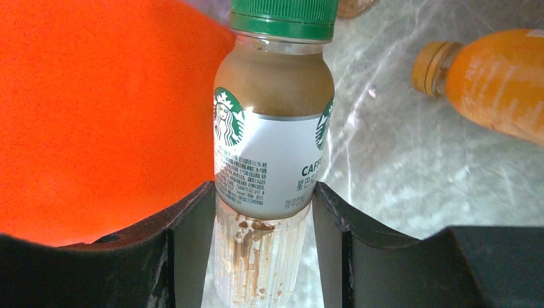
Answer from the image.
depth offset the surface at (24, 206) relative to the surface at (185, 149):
-8.5 centimetres.
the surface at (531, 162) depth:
19.3 centimetres.
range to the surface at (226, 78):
10.4 centimetres.
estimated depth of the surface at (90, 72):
19.2 centimetres.
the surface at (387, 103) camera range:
25.6 centimetres.
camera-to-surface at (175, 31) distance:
25.4 centimetres.
